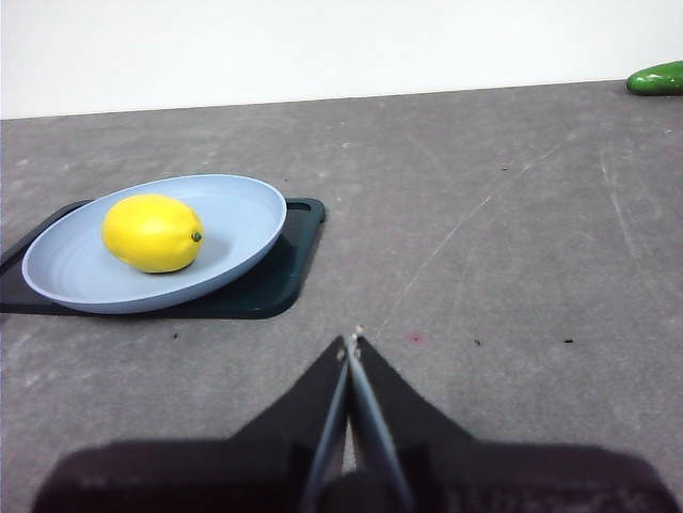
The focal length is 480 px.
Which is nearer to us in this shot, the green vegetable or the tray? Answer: the tray
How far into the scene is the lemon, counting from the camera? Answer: around 33.7 centimetres
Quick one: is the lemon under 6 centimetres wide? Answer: no
